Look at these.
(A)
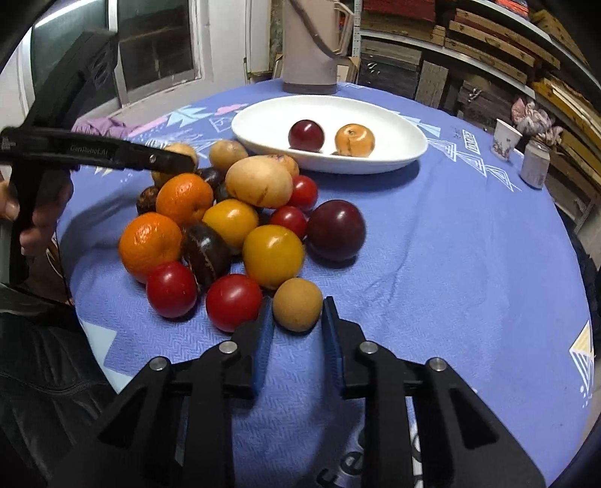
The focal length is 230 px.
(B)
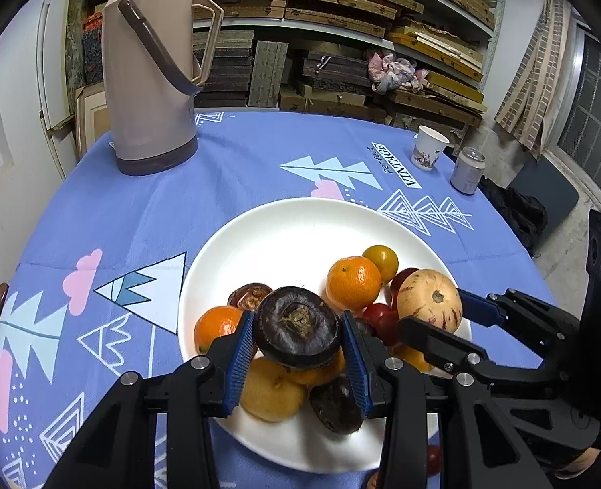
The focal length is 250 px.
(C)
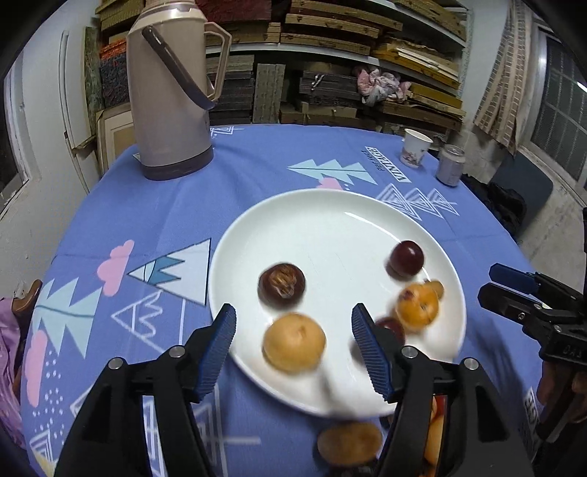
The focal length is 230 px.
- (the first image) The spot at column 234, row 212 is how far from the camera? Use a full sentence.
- The spot at column 234, row 212 lies at roughly 0.141 m from the camera.
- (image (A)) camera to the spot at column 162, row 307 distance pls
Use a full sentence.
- The scene depth at the spot at column 162, row 307 is 0.107 m.
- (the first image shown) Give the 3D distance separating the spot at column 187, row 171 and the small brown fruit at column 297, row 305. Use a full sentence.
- From the spot at column 187, row 171 to the small brown fruit at column 297, row 305 it is 0.139 m.
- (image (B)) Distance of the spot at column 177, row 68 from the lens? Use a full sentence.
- The spot at column 177, row 68 sits 0.234 m from the camera.
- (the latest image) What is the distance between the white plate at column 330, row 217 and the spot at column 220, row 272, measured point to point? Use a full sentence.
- Between the white plate at column 330, row 217 and the spot at column 220, row 272, the distance is 0.156 m.
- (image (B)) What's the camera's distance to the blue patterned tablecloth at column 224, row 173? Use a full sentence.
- The blue patterned tablecloth at column 224, row 173 has a depth from the camera of 0.345 m.
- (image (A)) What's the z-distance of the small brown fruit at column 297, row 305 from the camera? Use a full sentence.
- From where the picture was taken, the small brown fruit at column 297, row 305 is about 0.107 m away.
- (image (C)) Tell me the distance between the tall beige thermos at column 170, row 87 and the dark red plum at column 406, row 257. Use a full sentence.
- The tall beige thermos at column 170, row 87 and the dark red plum at column 406, row 257 sit about 0.407 m from each other.
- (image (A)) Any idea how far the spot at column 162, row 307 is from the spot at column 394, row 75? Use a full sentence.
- The distance of the spot at column 162, row 307 from the spot at column 394, row 75 is about 1.607 m.
